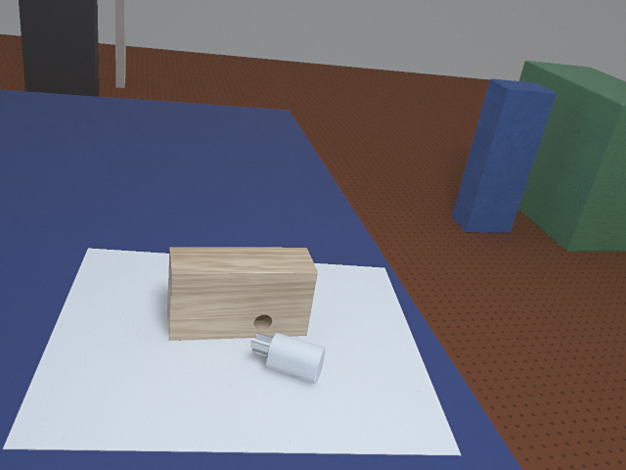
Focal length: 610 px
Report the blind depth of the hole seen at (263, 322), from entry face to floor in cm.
1.5 centimeters
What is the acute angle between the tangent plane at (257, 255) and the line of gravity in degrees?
90°
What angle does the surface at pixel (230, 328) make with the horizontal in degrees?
90°
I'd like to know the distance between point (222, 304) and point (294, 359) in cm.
8.4 centimeters
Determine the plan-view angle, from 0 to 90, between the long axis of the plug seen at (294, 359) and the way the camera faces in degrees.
77°
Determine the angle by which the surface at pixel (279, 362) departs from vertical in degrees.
1°
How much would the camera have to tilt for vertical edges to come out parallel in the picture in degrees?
27°
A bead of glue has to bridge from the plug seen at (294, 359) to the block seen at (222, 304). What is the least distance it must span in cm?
2.3 centimeters
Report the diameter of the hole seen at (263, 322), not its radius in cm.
1.7 centimeters
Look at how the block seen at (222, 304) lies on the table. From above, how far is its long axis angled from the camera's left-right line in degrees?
14°
